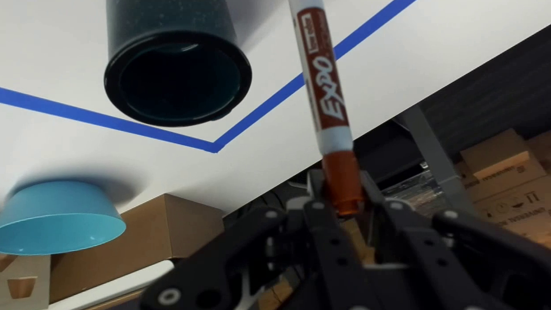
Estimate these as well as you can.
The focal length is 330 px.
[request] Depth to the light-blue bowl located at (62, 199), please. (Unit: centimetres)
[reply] 45.2
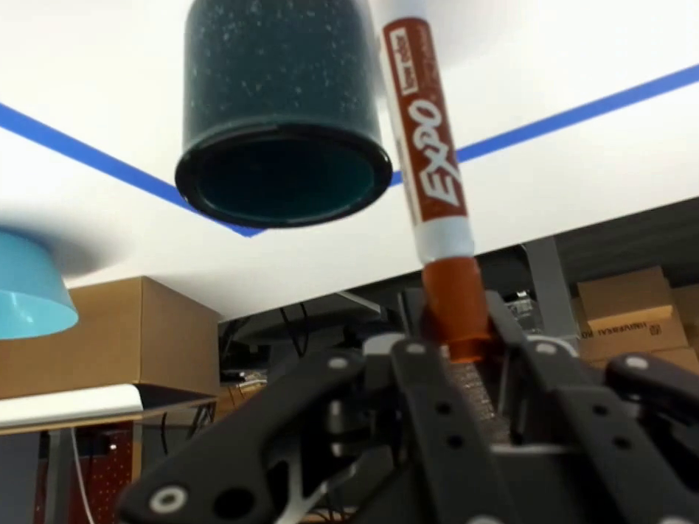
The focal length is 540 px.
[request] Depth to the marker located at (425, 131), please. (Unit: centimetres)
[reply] 16.1
